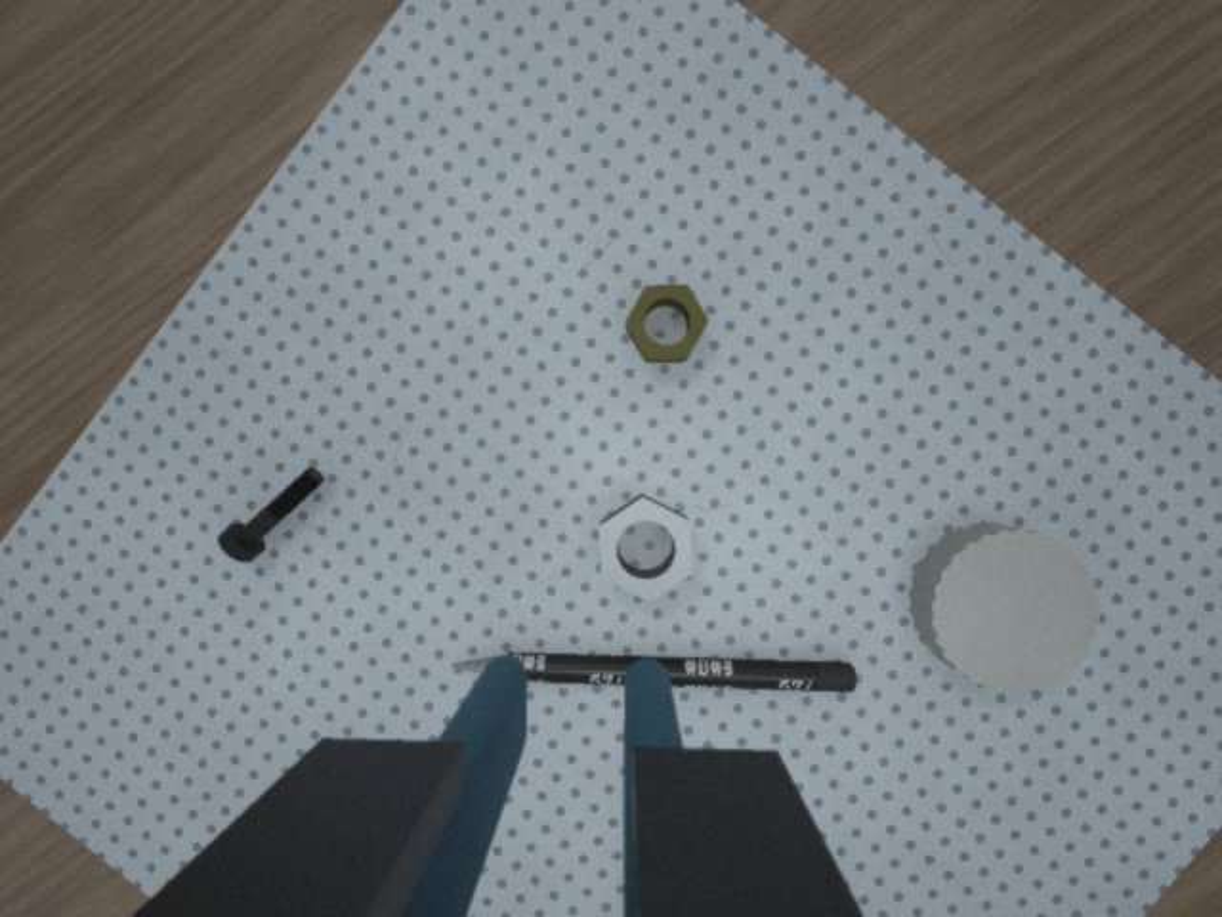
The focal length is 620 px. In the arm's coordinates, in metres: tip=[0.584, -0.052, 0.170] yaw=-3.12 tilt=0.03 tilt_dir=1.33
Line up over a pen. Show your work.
Pen: at (684, 671)
Spot straight below the gripper: (597, 600)
Error right in the picture: about 0.033 m
Error up in the picture: about -0.022 m
Picture right, in the arm's axes = (cos(yaw), sin(yaw)) = (cos(-3.12), sin(-3.12)) = (-1.000, -0.022)
Picture up, in the arm's axes = (-sin(yaw), cos(yaw)) = (0.022, -1.000)
Move = error right * picture right + error up * picture up = 0.033 * (-1.000, -0.022) + (-0.022) * (0.022, -1.000) = (-0.033, 0.021) m
Goal = tip + move = (0.584, -0.052) + (-0.033, 0.021) = (0.551, -0.031) m
Distance to move = sqrt((-0.033)^2 + 0.021^2) = 0.039 m
Lined up before moving (within 0.02 m)? 0.039 >= 0.02, so no
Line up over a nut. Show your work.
Nut: at (653, 575)
Spot straight below the gripper: (597, 600)
Error right in the picture: about 0.020 m
Error up in the picture: about 0.014 m
Picture right, in the arm's axes = (cos(yaw), sin(yaw)) = (cos(-3.12), sin(-3.12)) = (-1.000, -0.022)
Picture up, in the arm's axes = (-sin(yaw), cos(yaw)) = (0.022, -1.000)
Move = error right * picture right + error up * picture up = 0.020 * (-1.000, -0.022) + 0.014 * (0.022, -1.000) = (-0.020, -0.014) m
Goal = tip + move = (0.584, -0.052) + (-0.020, -0.014) = (0.564, -0.066) m
Distance to move = sqrt((-0.020)^2 + (-0.014)^2) = 0.024 m
Lined up before moving (within 0.02 m)? 0.024 >= 0.02, so no
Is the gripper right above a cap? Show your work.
Cap: at (1005, 606)
Spot straight below the gripper: (597, 600)
Error right in the picture: about 0.141 m
Error up in the picture: about 0.007 m
Picture right, in the arm's axes = (cos(yaw), sin(yaw)) = (cos(-3.12), sin(-3.12)) = (-1.000, -0.022)
Picture up, in the arm's axes = (-sin(yaw), cos(yaw)) = (0.022, -1.000)
Move = error right * picture right + error up * picture up = 0.141 * (-1.000, -0.022) + 0.007 * (0.022, -1.000) = (-0.141, -0.010) m
Goal = tip + move = (0.584, -0.052) + (-0.141, -0.010) = (0.443, -0.062) m
Distance to move = sqrt((-0.141)^2 + (-0.010)^2) = 0.141 m
Lined up (within 0.02 m)? 0.141 >= 0.02, so no
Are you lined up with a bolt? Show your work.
Bolt: at (252, 535)
Spot straight below the gripper: (597, 600)
Error right in the picture: about -0.127 m
Error up in the picture: about 0.024 m
Picture right, in the arm's axes = (cos(yaw), sin(yaw)) = (cos(-3.12), sin(-3.12)) = (-1.000, -0.022)
Picture up, in the arm's axes = (-sin(yaw), cos(yaw)) = (0.022, -1.000)
Move = error right * picture right + error up * picture up = -0.127 * (-1.000, -0.022) + 0.024 * (0.022, -1.000) = (0.128, -0.021) m
Goal = tip + move = (0.584, -0.052) + (0.128, -0.021) = (0.712, -0.073) m
Distance to move = sqrt(0.128^2 + (-0.021)^2) = 0.130 m
Lined up (within 0.02 m)? 0.130 >= 0.02, so no
